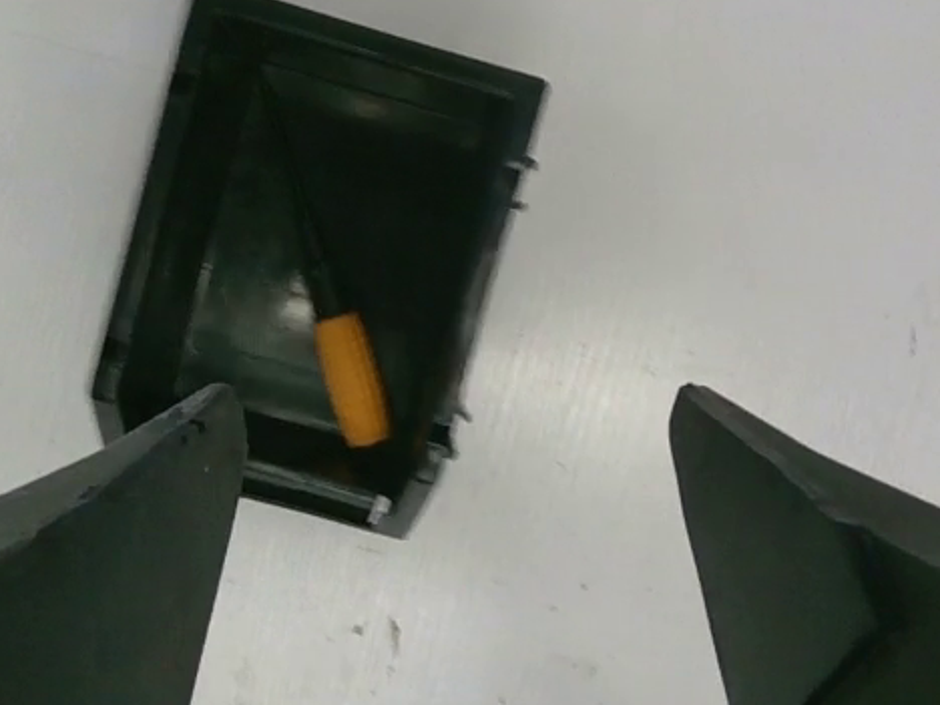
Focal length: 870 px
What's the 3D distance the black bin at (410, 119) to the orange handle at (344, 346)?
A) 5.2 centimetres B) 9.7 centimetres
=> B) 9.7 centimetres
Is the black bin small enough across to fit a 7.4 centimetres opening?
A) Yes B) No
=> B) No
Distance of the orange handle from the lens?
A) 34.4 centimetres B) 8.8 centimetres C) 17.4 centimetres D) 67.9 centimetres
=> A) 34.4 centimetres
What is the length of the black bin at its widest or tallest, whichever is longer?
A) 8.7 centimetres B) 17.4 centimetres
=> B) 17.4 centimetres
